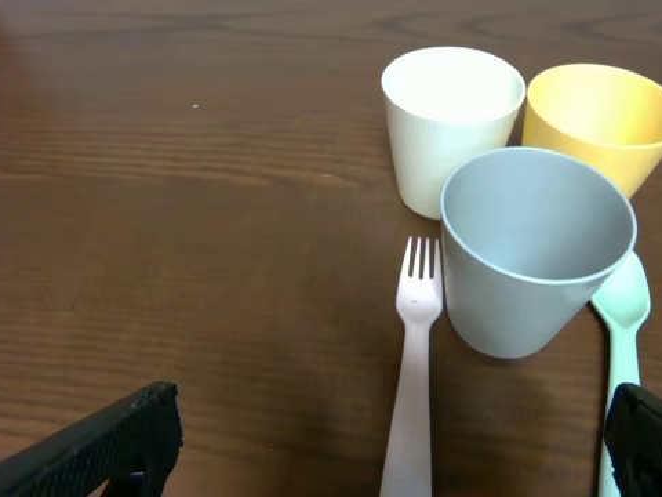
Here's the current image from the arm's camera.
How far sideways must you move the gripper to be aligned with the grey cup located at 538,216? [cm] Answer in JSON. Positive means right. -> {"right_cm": 7.5}
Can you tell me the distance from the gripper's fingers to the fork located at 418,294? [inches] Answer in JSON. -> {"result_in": 6.1}
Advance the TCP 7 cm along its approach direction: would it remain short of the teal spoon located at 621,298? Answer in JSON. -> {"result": true}
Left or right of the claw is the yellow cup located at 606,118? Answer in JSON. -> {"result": "right"}
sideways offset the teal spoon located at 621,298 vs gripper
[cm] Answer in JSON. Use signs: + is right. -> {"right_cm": 12.5}
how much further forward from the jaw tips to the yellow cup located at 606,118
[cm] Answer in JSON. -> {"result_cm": 19.5}
